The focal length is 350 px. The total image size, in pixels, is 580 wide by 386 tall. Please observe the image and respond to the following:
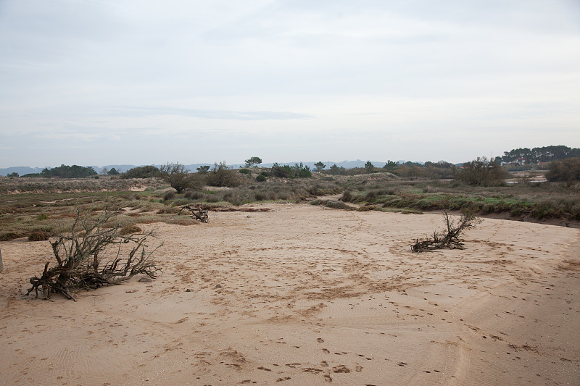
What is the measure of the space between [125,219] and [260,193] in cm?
1559

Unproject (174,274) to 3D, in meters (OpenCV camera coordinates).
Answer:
(-2.25, 1.59, 6.86)

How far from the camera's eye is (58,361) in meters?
3.50

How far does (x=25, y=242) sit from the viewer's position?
33.1 feet

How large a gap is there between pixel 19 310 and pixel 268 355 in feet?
12.2

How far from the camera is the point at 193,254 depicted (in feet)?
28.7

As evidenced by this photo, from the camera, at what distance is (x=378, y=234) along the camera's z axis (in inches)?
477

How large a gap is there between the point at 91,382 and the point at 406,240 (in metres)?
9.33

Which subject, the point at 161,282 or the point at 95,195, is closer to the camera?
the point at 161,282

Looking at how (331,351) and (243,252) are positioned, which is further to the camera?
(243,252)

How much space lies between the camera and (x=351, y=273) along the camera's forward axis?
22.5 feet

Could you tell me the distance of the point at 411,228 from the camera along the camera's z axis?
13.3 metres

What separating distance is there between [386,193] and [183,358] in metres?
25.9

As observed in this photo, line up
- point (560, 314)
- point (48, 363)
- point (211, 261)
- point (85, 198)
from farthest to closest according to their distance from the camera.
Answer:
1. point (85, 198)
2. point (211, 261)
3. point (560, 314)
4. point (48, 363)

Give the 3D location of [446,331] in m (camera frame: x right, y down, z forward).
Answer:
(1.85, 1.64, 4.17)

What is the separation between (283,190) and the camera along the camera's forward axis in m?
32.0

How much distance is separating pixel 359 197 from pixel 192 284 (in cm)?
2271

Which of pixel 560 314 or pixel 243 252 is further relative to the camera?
pixel 243 252

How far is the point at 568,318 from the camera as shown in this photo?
15.5 feet

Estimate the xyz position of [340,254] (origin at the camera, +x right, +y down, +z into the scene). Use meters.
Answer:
(1.25, 1.53, 8.75)

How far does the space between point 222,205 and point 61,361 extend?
19598mm

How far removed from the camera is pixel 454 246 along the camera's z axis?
9.49 m

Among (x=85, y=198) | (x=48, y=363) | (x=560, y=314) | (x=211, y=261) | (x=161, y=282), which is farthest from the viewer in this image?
(x=85, y=198)
